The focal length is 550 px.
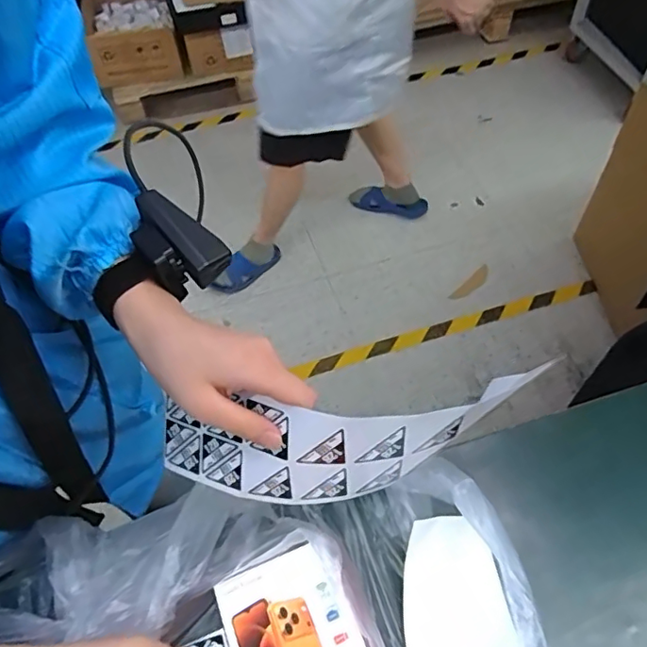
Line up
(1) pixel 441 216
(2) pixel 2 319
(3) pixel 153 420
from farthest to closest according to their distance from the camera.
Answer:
1. (1) pixel 441 216
2. (3) pixel 153 420
3. (2) pixel 2 319

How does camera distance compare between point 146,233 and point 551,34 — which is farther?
point 551,34

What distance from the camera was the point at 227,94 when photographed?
83.80 inches

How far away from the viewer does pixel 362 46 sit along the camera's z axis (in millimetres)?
1110

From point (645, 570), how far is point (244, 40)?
199.1 centimetres

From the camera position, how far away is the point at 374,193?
1.75m

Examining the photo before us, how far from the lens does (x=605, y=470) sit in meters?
0.49

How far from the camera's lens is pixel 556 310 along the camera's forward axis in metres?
1.49

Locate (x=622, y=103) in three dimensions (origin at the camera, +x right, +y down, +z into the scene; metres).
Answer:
(1.051, -0.773, 1.916)

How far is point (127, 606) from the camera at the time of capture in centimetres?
38.4

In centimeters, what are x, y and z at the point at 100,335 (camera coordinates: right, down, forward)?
(-20.1, 1.1, 49.2)

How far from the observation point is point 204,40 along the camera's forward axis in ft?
6.37

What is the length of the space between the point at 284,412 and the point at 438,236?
4.759 feet

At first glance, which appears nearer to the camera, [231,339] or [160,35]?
[231,339]

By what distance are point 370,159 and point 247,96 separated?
0.64m

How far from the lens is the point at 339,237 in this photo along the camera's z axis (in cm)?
171.7

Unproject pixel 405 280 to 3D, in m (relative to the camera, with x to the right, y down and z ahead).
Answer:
(0.239, -0.126, 1.597)

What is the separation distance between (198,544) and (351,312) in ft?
3.81

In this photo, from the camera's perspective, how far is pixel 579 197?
5.547 ft

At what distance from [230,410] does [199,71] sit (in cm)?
197.2

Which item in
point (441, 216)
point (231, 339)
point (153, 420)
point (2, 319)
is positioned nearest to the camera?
point (231, 339)

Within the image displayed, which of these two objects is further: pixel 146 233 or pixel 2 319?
pixel 2 319

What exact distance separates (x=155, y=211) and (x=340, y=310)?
3.954 feet
